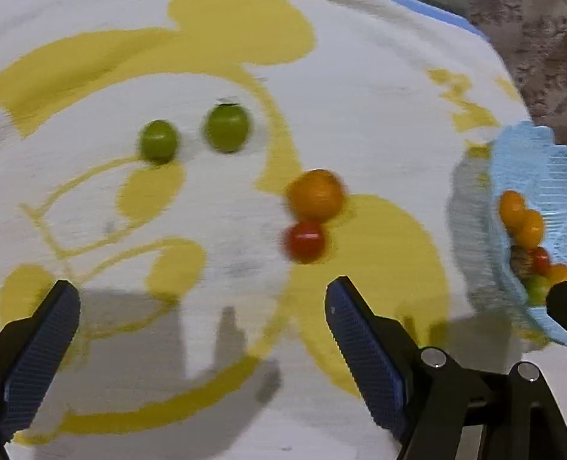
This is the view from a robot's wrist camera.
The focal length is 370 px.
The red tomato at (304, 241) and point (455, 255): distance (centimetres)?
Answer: 14.5 centimetres
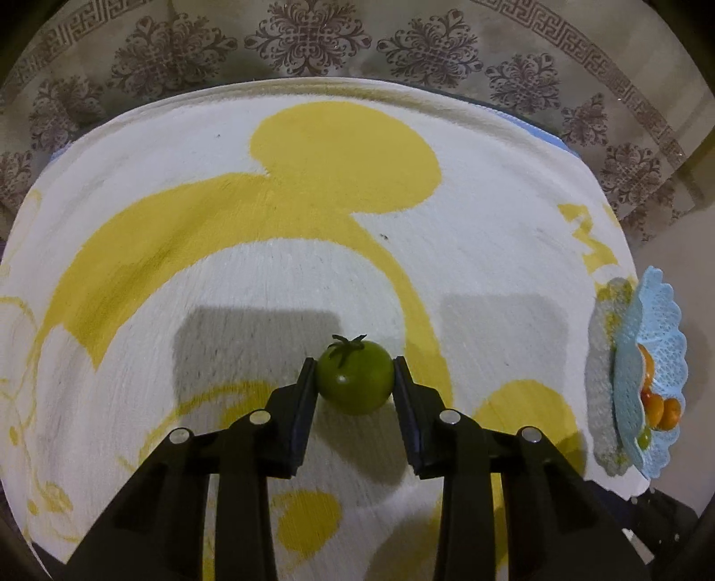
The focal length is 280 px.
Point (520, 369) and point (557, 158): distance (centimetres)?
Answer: 26.3 centimetres
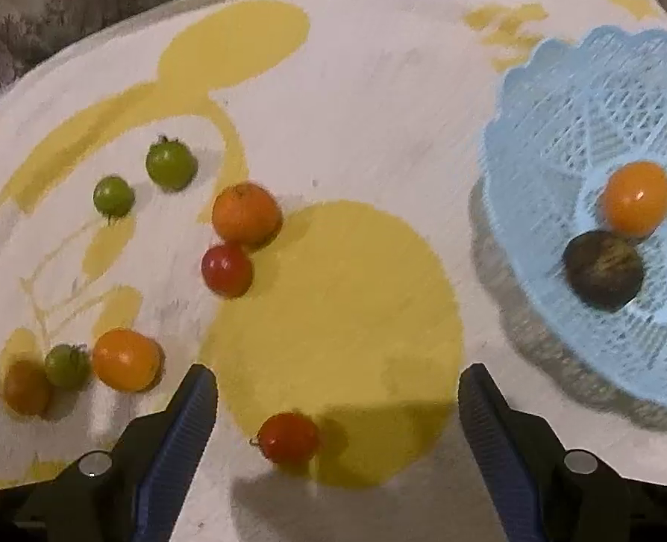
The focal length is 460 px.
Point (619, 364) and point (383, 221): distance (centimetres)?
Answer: 14.7 centimetres
